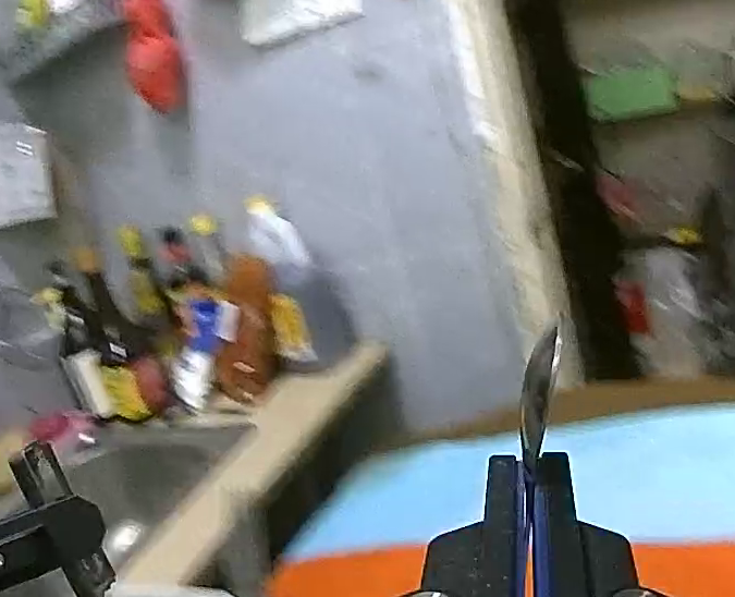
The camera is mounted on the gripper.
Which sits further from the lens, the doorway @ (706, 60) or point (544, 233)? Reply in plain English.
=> Of point (544, 233) and the doorway @ (706, 60), the more remote from the camera is the doorway @ (706, 60).
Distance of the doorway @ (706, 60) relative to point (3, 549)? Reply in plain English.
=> Taking depth into account, point (3, 549) and the doorway @ (706, 60) are 83 inches apart.
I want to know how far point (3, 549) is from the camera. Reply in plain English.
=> Point (3, 549) appears at a camera distance of 6 inches.
